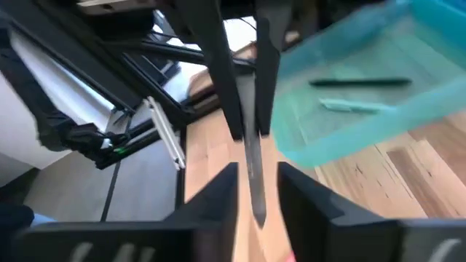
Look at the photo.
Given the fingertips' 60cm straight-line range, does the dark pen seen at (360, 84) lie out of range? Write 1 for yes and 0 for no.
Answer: 0
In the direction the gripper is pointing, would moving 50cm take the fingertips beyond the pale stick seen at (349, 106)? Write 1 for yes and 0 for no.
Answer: 1
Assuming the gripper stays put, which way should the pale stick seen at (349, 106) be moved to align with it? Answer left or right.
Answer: Left
